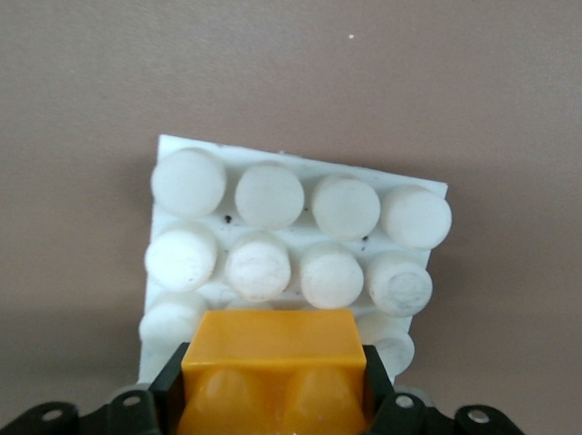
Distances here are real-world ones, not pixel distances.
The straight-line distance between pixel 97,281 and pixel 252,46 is 126 millimetres.
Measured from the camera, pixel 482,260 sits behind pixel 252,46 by 33 millimetres.
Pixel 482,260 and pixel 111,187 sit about 179 millimetres from each other.
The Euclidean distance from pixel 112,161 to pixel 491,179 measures 172 millimetres.
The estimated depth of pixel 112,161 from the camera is 166 millimetres.
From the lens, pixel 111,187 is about 169 millimetres away.
